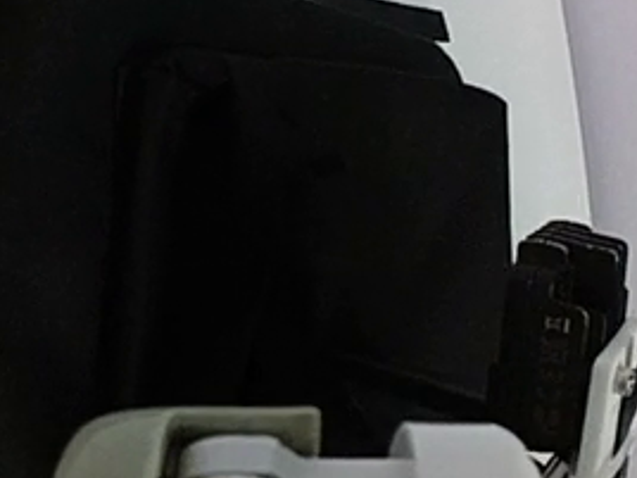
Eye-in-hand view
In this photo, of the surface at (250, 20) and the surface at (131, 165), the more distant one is the surface at (250, 20).
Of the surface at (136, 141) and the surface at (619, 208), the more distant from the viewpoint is the surface at (619, 208).
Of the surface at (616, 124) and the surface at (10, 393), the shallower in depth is the surface at (10, 393).
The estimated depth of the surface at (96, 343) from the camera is 9 inches.
